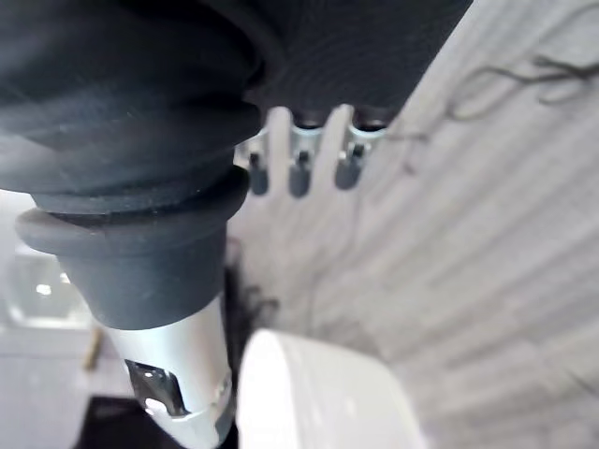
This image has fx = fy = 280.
- Say how much deeper the spot at pixel (399, 185) sits than the spot at pixel (323, 408). Measure in centimetres. A rough figure will do. Tell me briefly.
- The spot at pixel (399, 185) is 33 centimeters farther back.
- What's the camera depth reading for the spot at pixel (524, 250)? Measure in centimetres. A rough figure will do. Tell me briefly.
- Close to 59 centimeters.
- How far is the spot at pixel (536, 45) from me, looking through this camera? Measure in centimetres. A rough figure will do. Tell me briefly.
- 59 centimeters.
- Need the closer of the spot at pixel (376, 211) and the spot at pixel (584, 219) to the camera. Tell me briefly.
- The spot at pixel (584, 219).
- Please determine how far apart the spot at pixel (399, 185) and the spot at pixel (524, 250) are. Measure in centimetres. A rough figure will do. Tell me briefly.
- It's about 43 centimeters.
